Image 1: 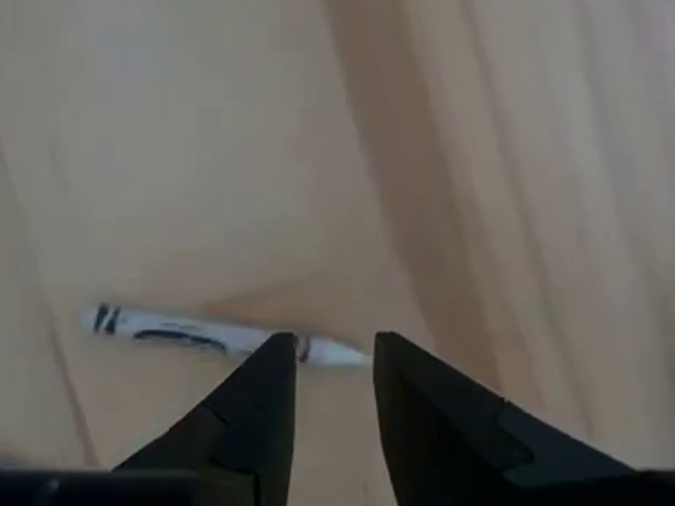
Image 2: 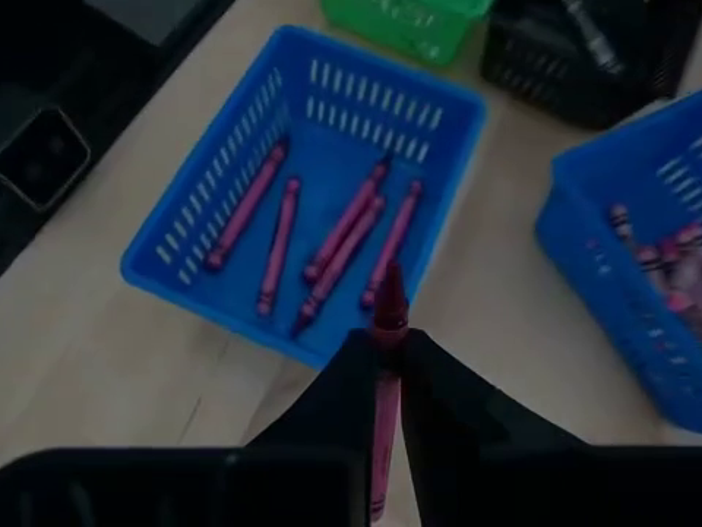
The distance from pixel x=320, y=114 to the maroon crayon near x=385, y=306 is 20 centimeters.
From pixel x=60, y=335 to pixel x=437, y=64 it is 27 centimeters.
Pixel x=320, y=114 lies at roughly 28 centimeters from the camera.
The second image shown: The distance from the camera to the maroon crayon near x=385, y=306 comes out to 10 centimeters.
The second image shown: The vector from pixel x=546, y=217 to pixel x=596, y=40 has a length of 16 centimeters.
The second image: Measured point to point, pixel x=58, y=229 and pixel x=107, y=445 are 12 centimeters apart.
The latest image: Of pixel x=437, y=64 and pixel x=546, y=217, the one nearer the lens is pixel x=546, y=217.
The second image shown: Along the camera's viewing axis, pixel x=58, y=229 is 25 centimeters out.
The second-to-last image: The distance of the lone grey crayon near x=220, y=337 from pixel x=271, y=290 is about 2 centimeters.
